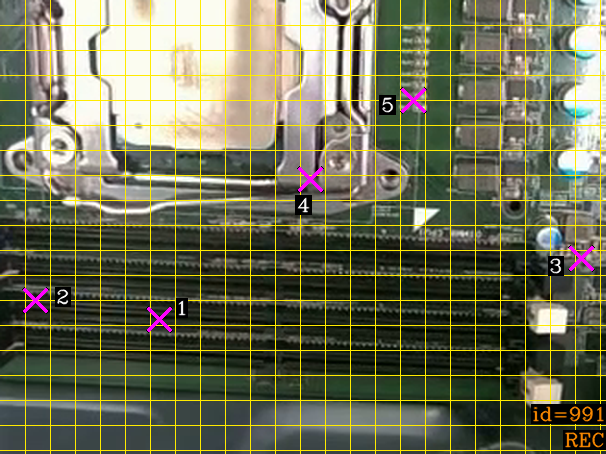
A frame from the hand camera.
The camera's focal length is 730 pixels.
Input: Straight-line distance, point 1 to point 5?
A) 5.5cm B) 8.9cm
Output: B
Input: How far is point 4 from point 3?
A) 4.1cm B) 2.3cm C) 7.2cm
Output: C
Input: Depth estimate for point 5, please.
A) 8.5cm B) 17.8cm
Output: B
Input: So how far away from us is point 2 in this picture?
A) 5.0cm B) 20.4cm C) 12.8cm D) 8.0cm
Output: B
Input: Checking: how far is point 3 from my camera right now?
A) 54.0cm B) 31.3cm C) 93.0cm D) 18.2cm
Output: D
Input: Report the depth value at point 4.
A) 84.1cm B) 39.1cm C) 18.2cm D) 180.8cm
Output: C
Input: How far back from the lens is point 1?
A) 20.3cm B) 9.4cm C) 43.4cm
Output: A
